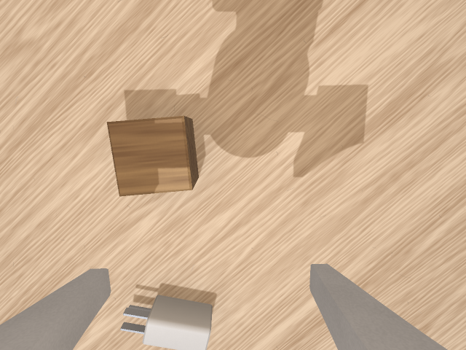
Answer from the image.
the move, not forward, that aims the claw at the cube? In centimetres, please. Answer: 3.5 centimeters to the left; 5.0 centimeters up
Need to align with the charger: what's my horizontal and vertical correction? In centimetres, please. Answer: 3.2 centimeters to the left; 7.3 centimeters down
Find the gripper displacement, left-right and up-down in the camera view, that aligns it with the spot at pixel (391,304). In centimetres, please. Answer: 14.9 centimeters to the right; 8.6 centimeters down
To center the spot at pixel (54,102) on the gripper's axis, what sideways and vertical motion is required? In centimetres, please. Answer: 11.5 centimeters to the left; 8.2 centimeters up
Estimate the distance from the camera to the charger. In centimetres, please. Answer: 17.7 centimeters
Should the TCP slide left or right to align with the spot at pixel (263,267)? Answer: Right
